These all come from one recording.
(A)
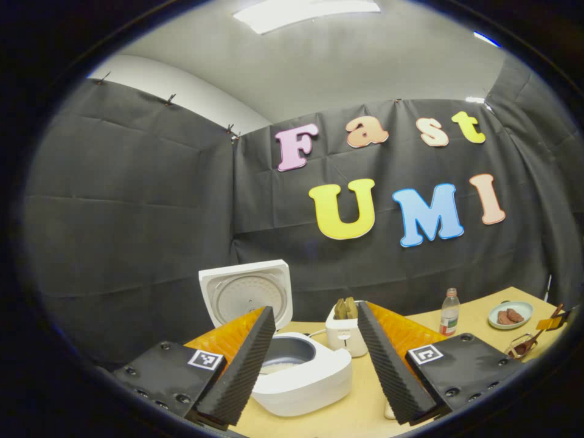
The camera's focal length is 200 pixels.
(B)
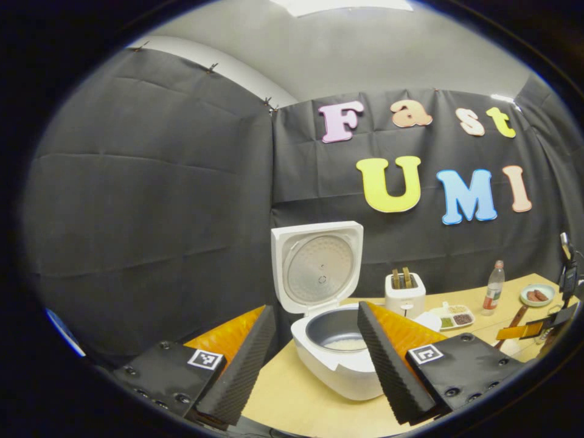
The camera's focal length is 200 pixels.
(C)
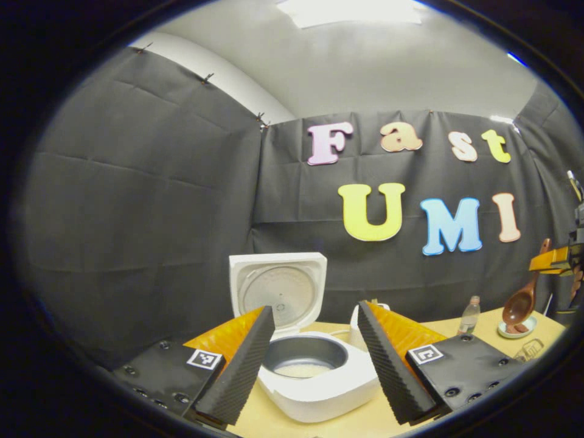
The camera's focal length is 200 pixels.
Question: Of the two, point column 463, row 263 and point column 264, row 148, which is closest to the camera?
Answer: Point column 463, row 263 sits closer.

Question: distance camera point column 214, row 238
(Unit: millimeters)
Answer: About 926 mm.

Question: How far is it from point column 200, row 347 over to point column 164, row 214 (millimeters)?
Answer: About 785 mm.

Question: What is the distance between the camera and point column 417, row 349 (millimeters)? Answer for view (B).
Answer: Point column 417, row 349 sits about 58 mm away.

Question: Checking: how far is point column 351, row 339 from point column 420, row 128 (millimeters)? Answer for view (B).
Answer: The distance is about 1194 mm.

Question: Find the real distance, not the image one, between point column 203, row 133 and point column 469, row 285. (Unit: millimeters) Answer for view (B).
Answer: Approximately 1616 mm.

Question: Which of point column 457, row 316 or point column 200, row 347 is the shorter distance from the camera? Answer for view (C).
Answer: Point column 200, row 347 is closer.

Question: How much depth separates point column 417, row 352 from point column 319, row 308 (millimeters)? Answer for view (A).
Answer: About 863 mm further away.

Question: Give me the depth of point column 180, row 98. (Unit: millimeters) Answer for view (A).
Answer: Approximately 1536 mm.

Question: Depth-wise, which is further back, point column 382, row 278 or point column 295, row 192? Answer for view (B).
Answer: It's point column 295, row 192.

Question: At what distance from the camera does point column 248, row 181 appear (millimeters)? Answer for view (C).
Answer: The camera is 1203 mm from point column 248, row 181.

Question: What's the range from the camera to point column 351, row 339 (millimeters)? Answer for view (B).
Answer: Approximately 458 mm.

